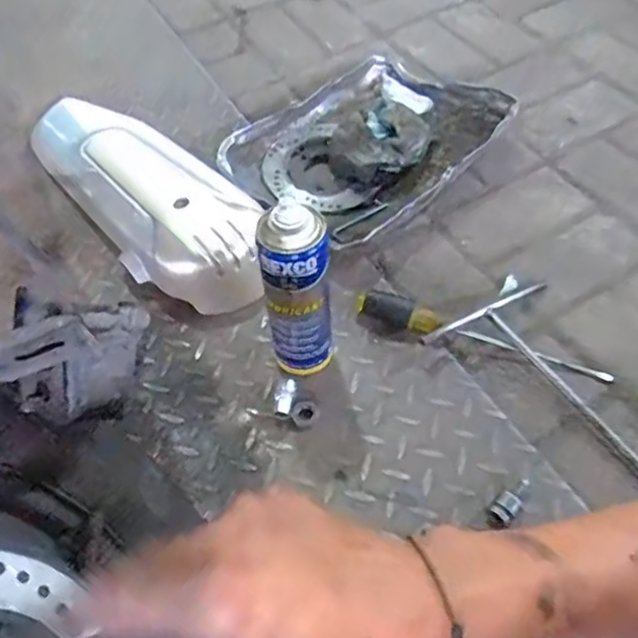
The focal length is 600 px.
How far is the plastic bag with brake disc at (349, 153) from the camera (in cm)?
86.6
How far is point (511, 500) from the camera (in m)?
0.55
